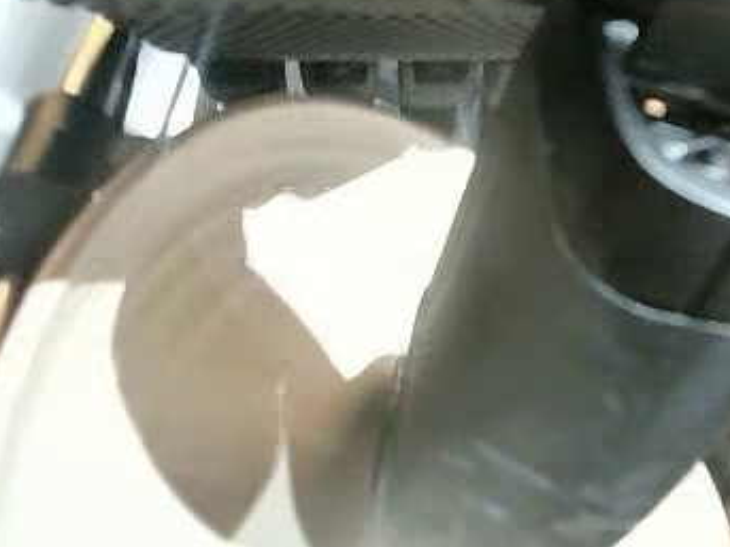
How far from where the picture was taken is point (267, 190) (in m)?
0.12

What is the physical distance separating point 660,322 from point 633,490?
26 millimetres

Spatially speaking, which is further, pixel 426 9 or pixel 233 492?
pixel 233 492

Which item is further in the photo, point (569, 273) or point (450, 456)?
point (450, 456)

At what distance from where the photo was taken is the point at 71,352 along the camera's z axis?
9.9 centimetres

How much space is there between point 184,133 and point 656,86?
0.272 ft

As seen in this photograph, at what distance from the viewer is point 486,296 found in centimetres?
6.3

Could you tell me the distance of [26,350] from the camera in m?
0.09

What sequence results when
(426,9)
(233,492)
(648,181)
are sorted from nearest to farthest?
(648,181) → (426,9) → (233,492)

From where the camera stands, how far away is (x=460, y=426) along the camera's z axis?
0.239 ft

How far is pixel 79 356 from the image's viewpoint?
10.0 cm

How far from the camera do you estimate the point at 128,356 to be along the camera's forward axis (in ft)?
0.34

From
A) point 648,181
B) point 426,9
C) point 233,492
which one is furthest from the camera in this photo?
point 233,492

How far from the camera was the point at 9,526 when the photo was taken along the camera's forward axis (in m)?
0.09

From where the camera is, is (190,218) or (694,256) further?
(190,218)

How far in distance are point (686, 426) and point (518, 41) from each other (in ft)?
0.15

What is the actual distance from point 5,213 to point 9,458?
0.04 m

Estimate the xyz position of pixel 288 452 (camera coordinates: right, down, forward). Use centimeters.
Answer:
(-1.3, 3.2, 11.8)

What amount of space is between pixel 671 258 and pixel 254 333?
84mm

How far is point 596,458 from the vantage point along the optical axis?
0.07 meters

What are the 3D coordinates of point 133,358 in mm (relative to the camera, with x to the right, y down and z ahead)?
(-36, 13, 105)

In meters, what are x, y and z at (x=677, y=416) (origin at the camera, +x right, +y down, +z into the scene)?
(0.029, 0.013, 0.059)

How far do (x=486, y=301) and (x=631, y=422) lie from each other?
0.70 inches
